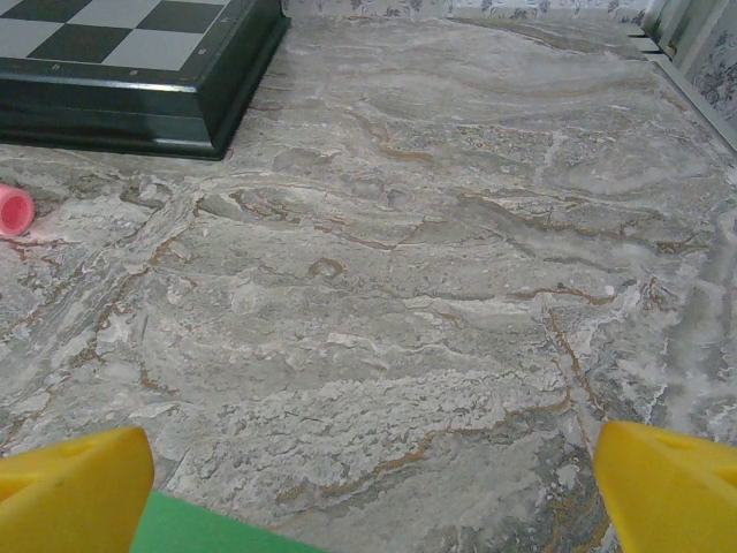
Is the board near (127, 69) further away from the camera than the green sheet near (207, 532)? yes
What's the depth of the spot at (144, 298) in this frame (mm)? 186 millimeters
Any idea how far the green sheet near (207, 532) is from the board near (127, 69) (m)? 0.213 meters
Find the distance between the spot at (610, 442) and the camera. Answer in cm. 8.9 centimeters
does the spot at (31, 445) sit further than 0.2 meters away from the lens no
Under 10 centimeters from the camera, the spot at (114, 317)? no
